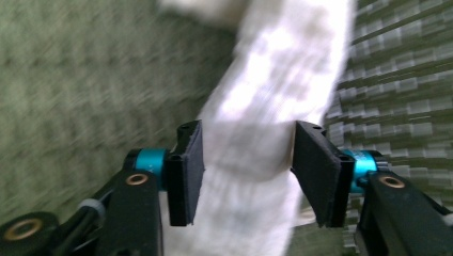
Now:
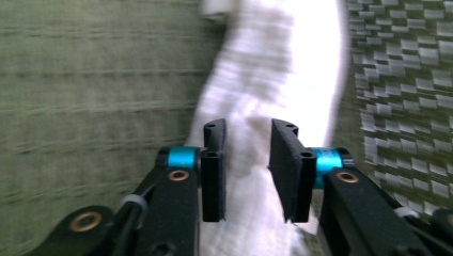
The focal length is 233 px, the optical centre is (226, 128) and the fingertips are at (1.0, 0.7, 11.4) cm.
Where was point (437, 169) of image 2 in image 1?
[412, 153]
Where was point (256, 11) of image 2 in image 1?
out of view
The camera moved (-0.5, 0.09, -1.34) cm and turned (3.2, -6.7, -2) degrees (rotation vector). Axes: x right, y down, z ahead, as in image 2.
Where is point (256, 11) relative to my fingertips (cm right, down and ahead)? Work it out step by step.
Same point in image 1: out of view, so can't triangulate
Depth by eye ≈ 14.1 cm
Right of the camera = (x - centre x) * depth / focal length = (256 - 226) * 14.1 / 233 = 1.8 cm
Down from the camera = (y - centre y) * depth / focal length = (11 - 128) * 14.1 / 233 = -7.1 cm
From the fingertips = (right, down, depth) - fingertips = (1.8, -7.1, 14.1) - (1.0, 0.7, 11.4) = (0.8, -7.8, 2.7) cm
Would the fingertips close on that exact spot? no
